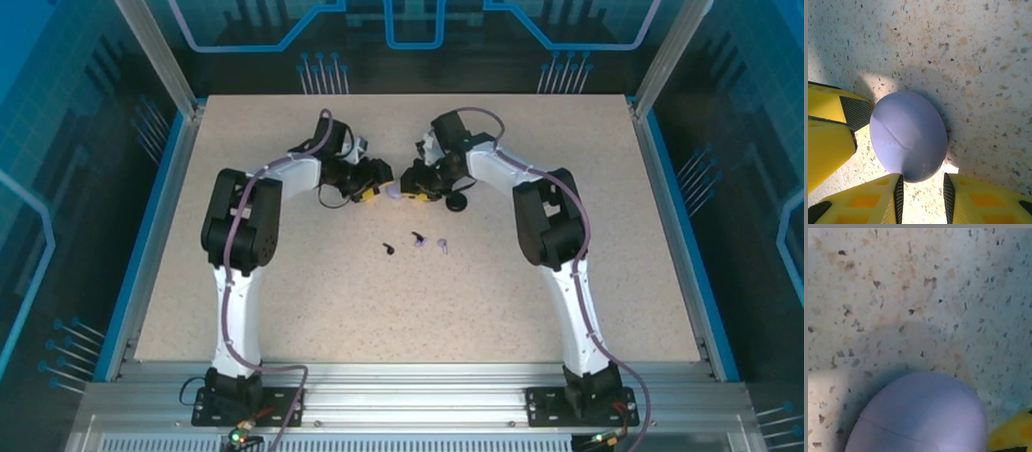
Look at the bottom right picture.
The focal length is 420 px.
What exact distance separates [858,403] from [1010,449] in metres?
0.060

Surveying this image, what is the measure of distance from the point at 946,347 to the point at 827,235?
0.058 meters

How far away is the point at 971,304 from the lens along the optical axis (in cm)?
14.2

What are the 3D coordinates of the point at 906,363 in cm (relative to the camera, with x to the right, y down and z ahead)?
(-0.4, 0.7, 12.1)

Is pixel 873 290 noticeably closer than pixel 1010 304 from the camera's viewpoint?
Yes

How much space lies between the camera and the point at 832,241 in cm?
9.3

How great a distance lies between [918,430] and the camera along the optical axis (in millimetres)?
103

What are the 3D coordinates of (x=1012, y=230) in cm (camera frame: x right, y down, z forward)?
(3.2, -3.9, 15.2)

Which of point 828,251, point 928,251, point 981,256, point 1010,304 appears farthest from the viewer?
point 1010,304

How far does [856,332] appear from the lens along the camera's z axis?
104mm

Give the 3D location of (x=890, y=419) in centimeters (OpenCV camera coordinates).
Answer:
(-0.7, 2.0, 10.3)

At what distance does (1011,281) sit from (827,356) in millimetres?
86

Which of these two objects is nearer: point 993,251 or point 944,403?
point 944,403

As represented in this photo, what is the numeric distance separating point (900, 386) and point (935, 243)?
4.3cm

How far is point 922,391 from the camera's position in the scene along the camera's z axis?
0.109 meters

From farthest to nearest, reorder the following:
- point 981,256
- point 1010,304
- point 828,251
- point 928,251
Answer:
point 1010,304 → point 981,256 → point 928,251 → point 828,251

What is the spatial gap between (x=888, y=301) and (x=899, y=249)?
1.4 cm

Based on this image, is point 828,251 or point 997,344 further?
point 997,344

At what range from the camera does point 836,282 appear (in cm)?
9.6

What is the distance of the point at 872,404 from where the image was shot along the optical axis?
107 mm

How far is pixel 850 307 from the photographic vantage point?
100mm

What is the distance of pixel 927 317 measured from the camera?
0.407ft

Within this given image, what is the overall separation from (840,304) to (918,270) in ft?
0.095
